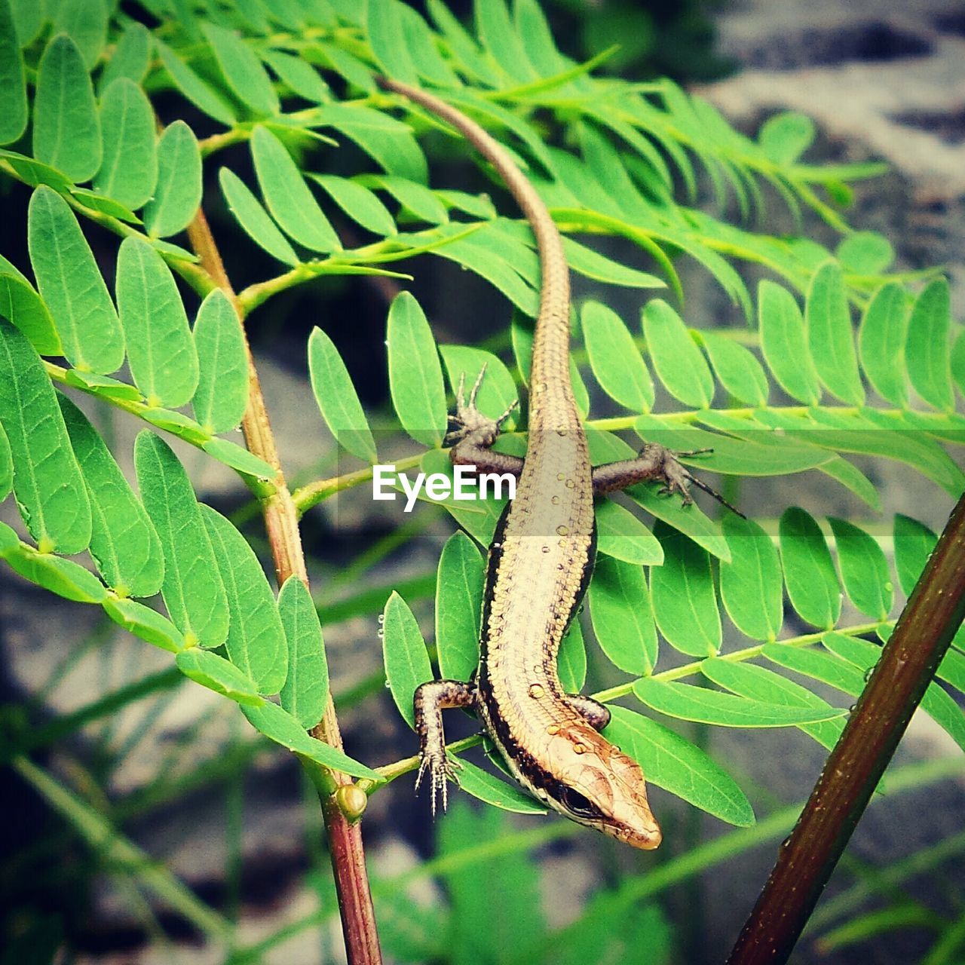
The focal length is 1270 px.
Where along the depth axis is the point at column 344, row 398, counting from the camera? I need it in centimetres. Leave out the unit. 15.3
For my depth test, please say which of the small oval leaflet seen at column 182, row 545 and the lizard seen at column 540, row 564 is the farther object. lizard
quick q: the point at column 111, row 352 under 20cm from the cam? Yep
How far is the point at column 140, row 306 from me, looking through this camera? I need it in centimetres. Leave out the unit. 14.0
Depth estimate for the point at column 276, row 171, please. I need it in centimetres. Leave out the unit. 16.6
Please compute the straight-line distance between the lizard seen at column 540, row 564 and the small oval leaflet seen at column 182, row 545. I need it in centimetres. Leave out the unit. 5.8
